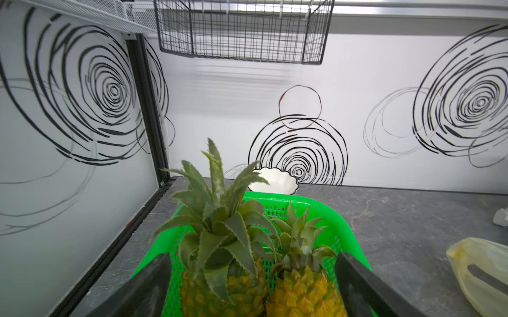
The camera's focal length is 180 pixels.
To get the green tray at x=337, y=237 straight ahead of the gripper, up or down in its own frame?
Shift down.
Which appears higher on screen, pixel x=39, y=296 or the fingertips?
In the image, the fingertips appear higher than pixel x=39, y=296.
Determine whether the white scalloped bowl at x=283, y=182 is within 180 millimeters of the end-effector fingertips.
no
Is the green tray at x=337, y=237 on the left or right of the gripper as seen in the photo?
My answer: right.
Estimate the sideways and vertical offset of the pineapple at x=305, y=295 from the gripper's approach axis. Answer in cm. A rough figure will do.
It's 5 centimeters right and 10 centimeters down.
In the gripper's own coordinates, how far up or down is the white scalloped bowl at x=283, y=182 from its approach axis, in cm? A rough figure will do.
It's 19 centimeters down in the gripper's frame.
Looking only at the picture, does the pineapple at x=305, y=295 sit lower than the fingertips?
Yes.
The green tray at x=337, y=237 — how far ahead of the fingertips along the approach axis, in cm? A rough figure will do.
Approx. 13 centimeters.
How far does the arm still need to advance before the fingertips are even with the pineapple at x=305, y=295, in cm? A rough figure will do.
Estimated 4 centimeters.
